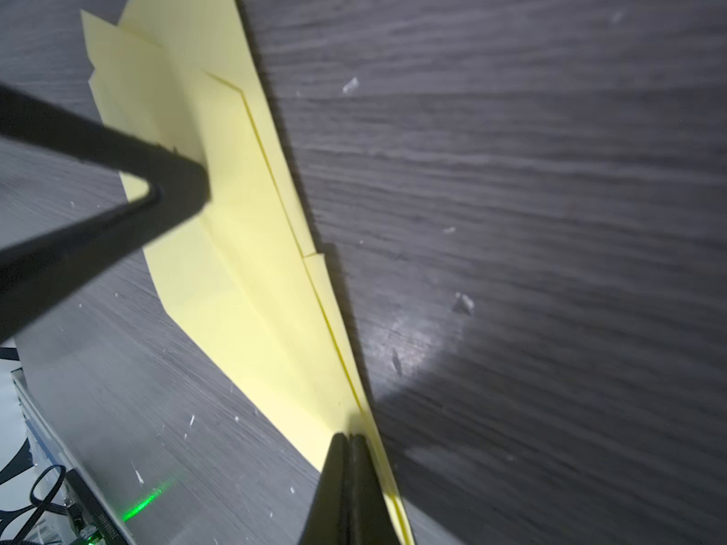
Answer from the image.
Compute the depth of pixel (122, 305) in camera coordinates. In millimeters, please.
164 mm

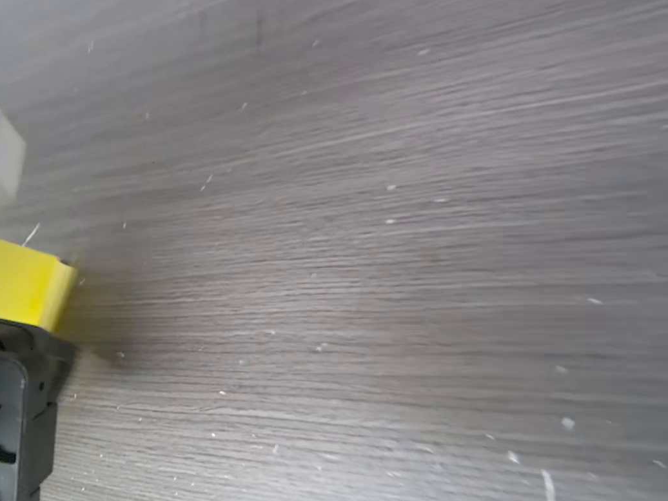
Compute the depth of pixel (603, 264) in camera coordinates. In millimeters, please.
168 mm

